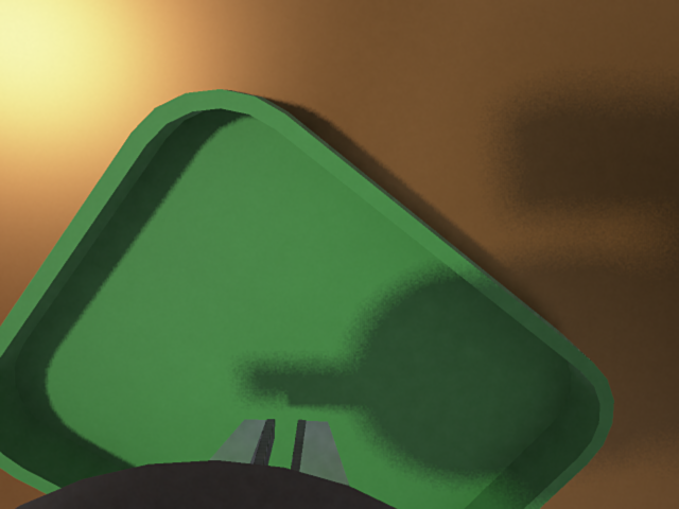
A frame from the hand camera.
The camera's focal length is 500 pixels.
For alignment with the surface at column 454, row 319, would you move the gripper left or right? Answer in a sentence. Measured against the claw, the surface at column 454, row 319 lies right.
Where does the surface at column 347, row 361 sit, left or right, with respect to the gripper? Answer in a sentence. The side of the gripper that the surface at column 347, row 361 is on is the right.
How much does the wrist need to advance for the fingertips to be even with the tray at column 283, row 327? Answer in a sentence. Along the gripper's pointing direction, the tray lies ahead of the fingertips by 14 mm.
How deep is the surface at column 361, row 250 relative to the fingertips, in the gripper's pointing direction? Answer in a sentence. Depth-wise, along the approach, the surface at column 361, row 250 lies in front of the fingers by 9 mm.
